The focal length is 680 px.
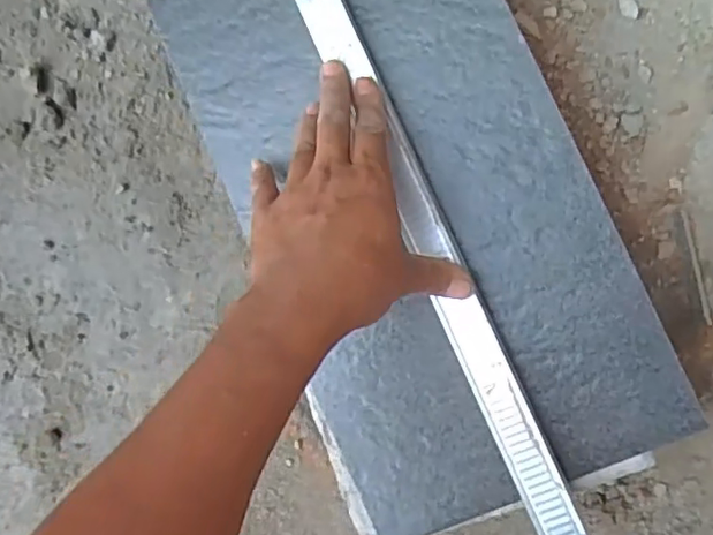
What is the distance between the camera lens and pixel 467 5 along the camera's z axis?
406 millimetres

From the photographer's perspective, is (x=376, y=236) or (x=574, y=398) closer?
(x=376, y=236)

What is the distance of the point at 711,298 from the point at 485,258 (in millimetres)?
177

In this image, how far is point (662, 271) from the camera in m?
0.463

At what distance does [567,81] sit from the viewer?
463mm

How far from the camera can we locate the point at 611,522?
1.638 ft

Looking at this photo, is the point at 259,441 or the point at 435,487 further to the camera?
the point at 435,487

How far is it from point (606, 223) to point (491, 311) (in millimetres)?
88

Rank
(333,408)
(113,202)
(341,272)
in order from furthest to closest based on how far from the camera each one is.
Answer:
(113,202), (333,408), (341,272)

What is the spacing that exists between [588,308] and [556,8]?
21.8 cm

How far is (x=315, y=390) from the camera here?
453 millimetres

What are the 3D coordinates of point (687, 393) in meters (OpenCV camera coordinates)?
(0.196, 0.075, 0.392)

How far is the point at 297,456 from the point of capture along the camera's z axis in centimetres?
55.5

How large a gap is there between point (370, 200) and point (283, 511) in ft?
1.058

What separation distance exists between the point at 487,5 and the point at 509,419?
0.831 ft

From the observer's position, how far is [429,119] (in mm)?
417

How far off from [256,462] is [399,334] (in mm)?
163

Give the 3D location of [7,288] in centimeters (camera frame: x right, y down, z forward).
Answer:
(-30.9, 1.7, 63.8)

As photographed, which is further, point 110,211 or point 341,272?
point 110,211

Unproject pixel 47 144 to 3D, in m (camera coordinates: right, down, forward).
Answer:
(-0.269, -0.109, 0.613)

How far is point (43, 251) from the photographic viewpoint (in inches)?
24.47

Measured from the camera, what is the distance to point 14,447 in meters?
0.652

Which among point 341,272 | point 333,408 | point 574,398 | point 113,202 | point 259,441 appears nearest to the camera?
point 259,441
